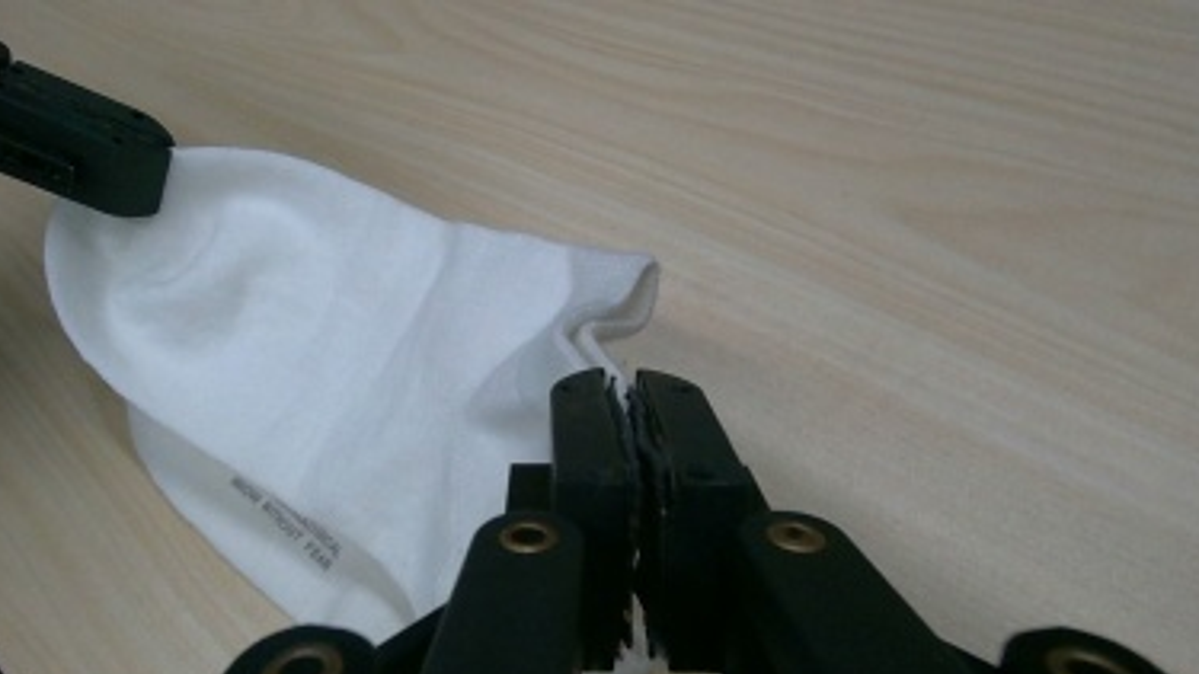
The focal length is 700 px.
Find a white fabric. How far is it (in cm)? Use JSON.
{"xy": [330, 337], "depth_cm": 17.8}
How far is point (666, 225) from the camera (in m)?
0.208
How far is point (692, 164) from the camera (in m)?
0.217
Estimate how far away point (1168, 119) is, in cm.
18.9
